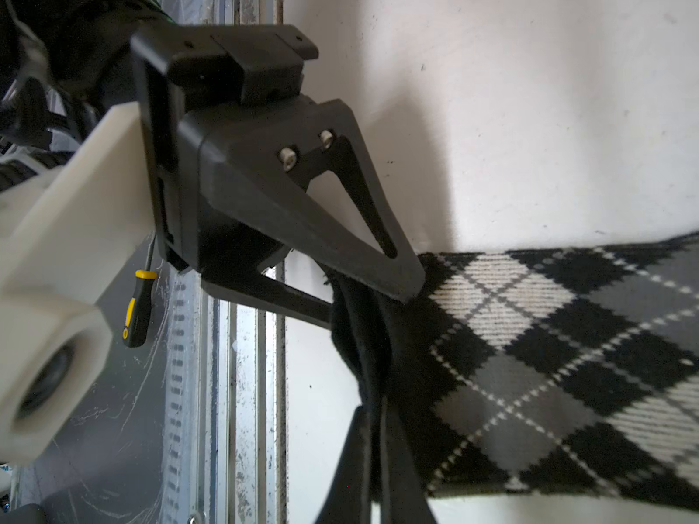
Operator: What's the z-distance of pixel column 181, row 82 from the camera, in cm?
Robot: Approx. 8.3 cm
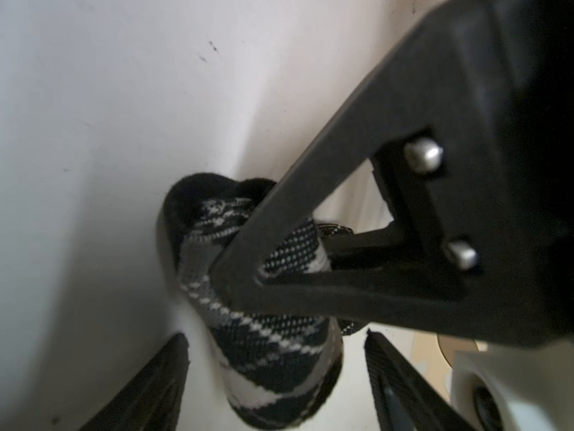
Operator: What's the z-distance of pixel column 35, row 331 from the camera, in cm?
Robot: Approx. 6.3 cm
